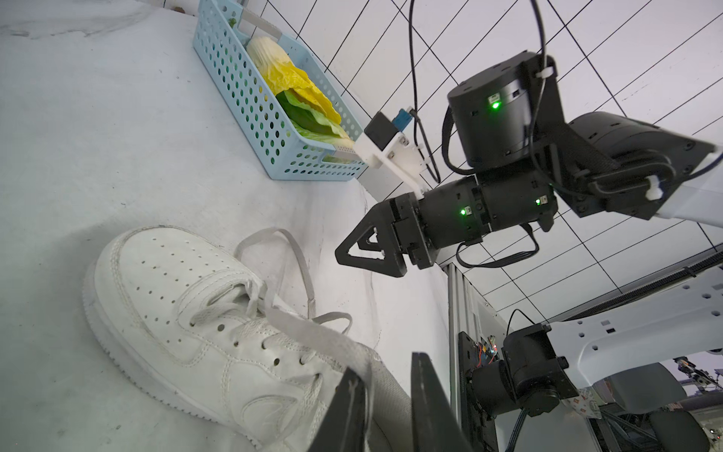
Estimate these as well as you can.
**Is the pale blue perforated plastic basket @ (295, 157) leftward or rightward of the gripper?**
left

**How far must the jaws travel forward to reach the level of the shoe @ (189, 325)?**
4.6 centimeters

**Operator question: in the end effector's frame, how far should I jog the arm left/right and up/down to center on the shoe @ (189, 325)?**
left 10.9 centimeters, then down 2.8 centimeters

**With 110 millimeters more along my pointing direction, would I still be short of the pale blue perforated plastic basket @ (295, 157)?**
yes

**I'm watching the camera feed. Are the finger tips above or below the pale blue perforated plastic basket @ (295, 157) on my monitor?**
below

